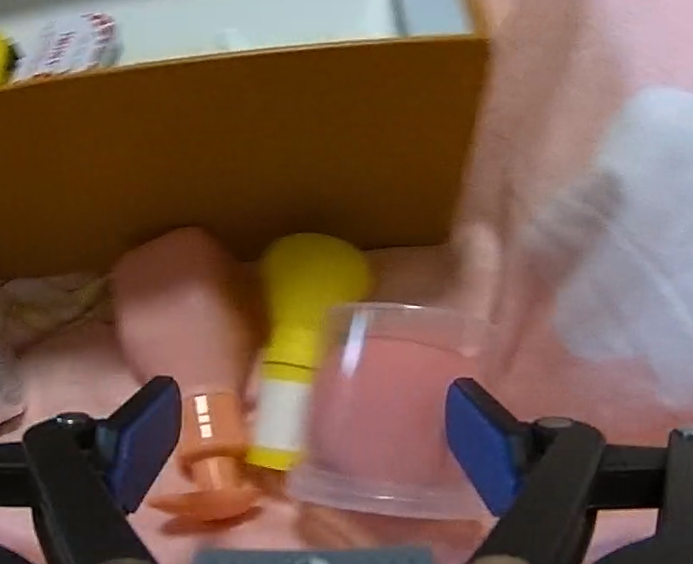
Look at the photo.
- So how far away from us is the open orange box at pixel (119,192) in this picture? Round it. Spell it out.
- twenty centimetres
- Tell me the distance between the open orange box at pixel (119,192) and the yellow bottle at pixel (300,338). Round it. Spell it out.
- eight centimetres
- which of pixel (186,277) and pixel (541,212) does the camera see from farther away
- pixel (186,277)
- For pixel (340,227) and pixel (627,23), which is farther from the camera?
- pixel (340,227)
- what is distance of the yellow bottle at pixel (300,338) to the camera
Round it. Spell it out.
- twenty-one centimetres
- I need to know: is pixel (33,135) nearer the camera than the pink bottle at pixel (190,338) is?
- yes
